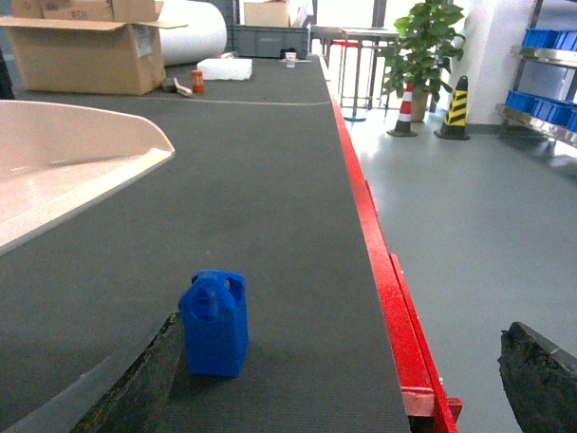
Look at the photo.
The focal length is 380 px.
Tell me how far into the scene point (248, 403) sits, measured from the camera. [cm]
31.0cm
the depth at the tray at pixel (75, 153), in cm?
34.0cm
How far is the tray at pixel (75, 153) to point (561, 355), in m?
0.368m
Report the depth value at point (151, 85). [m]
1.577m
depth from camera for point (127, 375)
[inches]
2.9in
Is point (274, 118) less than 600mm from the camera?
nope
